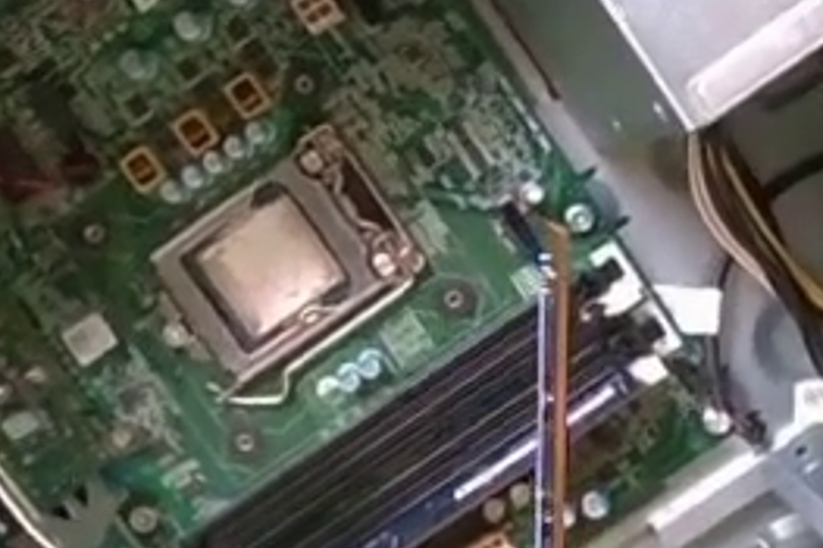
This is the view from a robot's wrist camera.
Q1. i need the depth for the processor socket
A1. Around 35.9cm

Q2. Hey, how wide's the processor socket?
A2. Around 6.8cm

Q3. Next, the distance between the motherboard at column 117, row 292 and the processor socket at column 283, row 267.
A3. Around 5.1cm

